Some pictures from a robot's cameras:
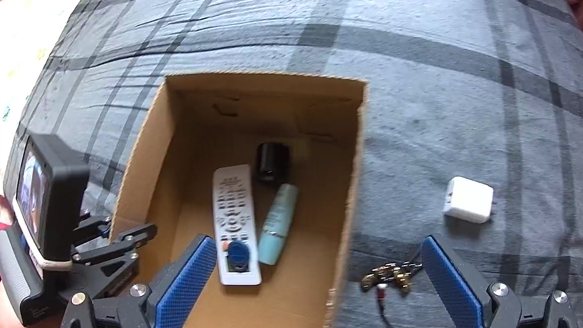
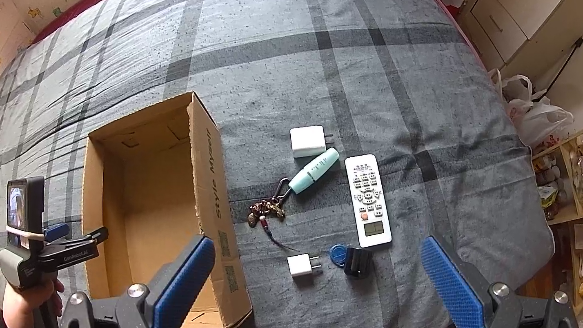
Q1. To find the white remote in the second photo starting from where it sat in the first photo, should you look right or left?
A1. right

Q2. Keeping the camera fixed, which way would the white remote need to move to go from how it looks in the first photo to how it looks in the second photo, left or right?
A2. right

